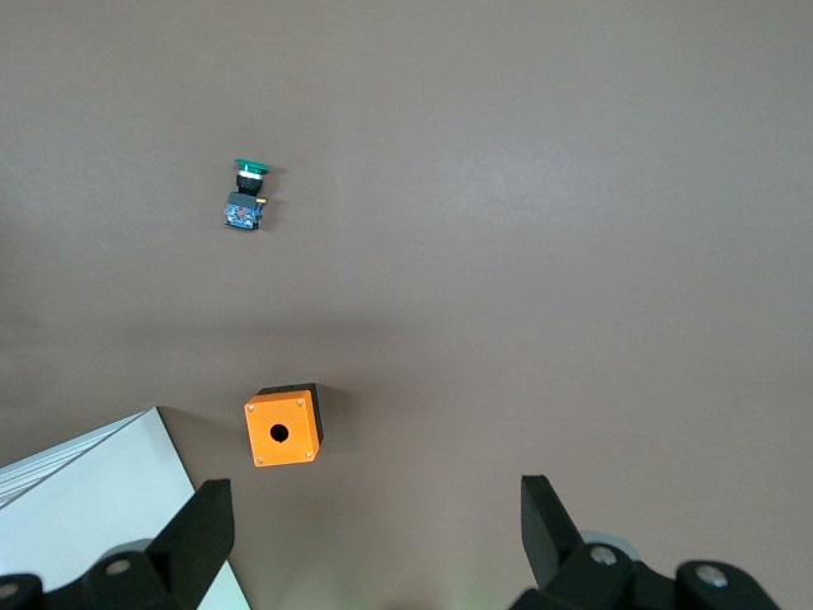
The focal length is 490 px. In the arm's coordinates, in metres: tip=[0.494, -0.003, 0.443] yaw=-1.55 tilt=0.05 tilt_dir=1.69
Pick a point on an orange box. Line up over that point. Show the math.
Orange box: at (283, 420)
Where the gripper would land: (414, 311)
Offset right in the image ≈ -0.150 m
Offset up in the image ≈ -0.118 m
Image right, in the arm's axes = (cos(yaw), sin(yaw)) = (cos(-1.55), sin(-1.55)) = (0.021, -1.000)
Image up, in the arm's axes = (-sin(yaw), cos(yaw)) = (1.000, 0.021)
Move = offset right · image right + offset up · image up = -0.150 · (0.021, -1.000) + (-0.118) · (1.000, 0.021) = (-0.121, 0.148) m
Target = tip + move = (0.494, -0.003) + (-0.121, 0.148) = (0.373, 0.145) m
Distance to move = √((-0.121)² + 0.148²) = 0.191 m
Lined up already (within 0.02 m)? 0.191 ≥ 0.02, so no
